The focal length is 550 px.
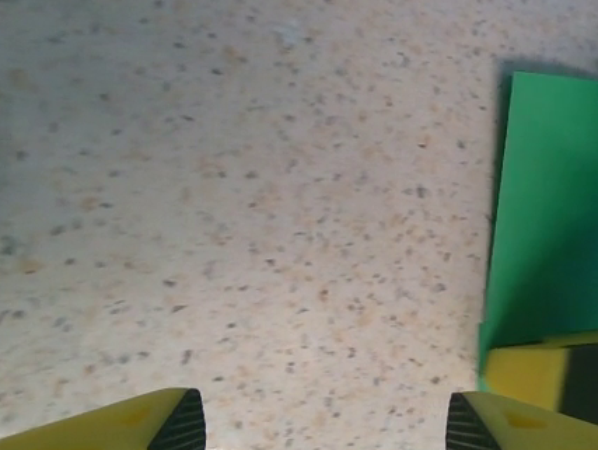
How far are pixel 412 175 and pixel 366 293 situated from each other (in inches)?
1.74

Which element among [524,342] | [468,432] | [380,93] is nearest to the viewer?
[468,432]

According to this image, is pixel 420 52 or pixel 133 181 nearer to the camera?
pixel 133 181

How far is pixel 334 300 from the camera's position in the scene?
0.179 m

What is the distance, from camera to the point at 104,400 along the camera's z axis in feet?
0.467

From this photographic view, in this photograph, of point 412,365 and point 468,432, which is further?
point 412,365

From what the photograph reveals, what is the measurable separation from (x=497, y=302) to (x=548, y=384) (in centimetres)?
3.8

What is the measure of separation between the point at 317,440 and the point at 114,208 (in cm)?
10.2

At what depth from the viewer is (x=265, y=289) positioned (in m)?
0.164

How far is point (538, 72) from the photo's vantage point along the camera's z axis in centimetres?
22.1

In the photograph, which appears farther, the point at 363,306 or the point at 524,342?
the point at 524,342

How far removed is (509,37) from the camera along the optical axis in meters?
0.208

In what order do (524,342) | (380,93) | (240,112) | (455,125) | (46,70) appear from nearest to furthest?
(46,70)
(240,112)
(380,93)
(455,125)
(524,342)

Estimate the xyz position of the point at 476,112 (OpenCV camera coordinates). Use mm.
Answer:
(68, -43, 204)

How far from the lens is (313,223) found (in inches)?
6.71

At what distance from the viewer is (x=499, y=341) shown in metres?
0.225

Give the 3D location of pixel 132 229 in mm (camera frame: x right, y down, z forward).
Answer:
(-42, 1, 141)

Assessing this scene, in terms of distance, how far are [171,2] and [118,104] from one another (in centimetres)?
3.0

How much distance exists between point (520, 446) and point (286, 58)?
0.400ft

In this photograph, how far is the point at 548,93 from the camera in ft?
0.724

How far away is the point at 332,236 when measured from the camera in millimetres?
175

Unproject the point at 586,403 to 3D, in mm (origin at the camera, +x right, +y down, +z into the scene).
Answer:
(100, 62, 186)
